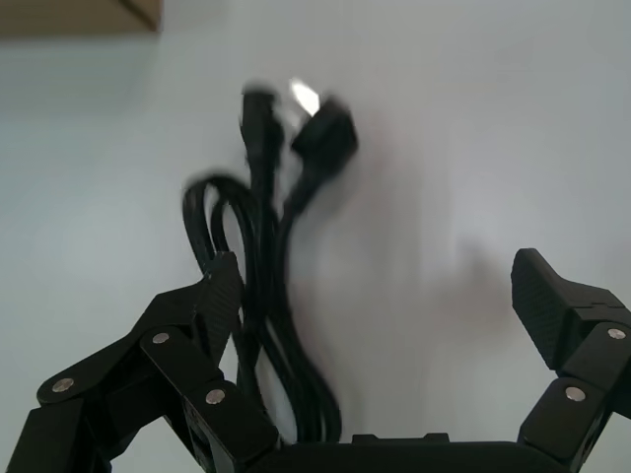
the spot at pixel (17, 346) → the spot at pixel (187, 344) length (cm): 19.0
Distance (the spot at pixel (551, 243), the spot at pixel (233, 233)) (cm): 16.0
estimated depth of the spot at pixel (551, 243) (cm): 20.5
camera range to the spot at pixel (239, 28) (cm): 22.4
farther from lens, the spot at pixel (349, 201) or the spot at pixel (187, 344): spot at pixel (349, 201)
